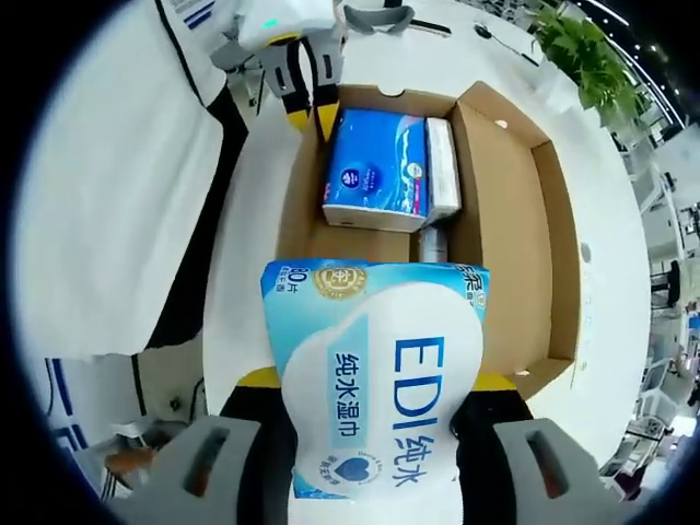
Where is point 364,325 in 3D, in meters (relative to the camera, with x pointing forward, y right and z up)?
(0.070, -0.001, -0.018)

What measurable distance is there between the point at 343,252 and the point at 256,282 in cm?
10.7

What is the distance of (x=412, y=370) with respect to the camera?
69 mm

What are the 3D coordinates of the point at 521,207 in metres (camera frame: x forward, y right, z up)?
(0.205, 0.166, 0.065)

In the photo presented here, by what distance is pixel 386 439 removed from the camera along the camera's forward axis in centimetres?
6.8

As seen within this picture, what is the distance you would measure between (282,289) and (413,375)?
54 millimetres

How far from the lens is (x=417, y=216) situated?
0.206 m

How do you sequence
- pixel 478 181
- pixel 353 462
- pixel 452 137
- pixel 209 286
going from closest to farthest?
pixel 353 462, pixel 478 181, pixel 452 137, pixel 209 286

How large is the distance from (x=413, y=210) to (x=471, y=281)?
0.447 feet

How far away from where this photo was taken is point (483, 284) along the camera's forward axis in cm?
8.2

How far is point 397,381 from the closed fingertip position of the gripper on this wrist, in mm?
62

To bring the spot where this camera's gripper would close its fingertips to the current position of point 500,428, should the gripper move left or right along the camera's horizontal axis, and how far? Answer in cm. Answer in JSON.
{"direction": "right", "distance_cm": 3.2}

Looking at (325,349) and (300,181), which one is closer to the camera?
(325,349)

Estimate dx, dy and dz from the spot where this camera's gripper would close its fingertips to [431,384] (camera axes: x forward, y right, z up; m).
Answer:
(-0.058, 0.010, 0.015)

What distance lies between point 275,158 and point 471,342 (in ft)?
1.006

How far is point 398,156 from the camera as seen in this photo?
20.9 cm

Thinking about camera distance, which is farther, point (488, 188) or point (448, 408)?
point (488, 188)

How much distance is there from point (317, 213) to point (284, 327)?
20.1 centimetres

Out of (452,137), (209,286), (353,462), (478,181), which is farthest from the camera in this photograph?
(209,286)

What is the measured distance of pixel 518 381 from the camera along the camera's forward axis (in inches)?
6.31

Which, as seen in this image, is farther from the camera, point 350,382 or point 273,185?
point 273,185

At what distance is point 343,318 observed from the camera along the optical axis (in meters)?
0.072

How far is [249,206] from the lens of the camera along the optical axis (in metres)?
0.254

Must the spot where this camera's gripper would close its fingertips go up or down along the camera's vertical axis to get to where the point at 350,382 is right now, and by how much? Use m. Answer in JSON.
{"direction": "up", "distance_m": 0.018}

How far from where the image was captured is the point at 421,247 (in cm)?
23.3

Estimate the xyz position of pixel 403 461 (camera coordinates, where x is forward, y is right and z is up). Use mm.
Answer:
(67, 14, -77)

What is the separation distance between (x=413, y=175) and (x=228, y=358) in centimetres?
28.9
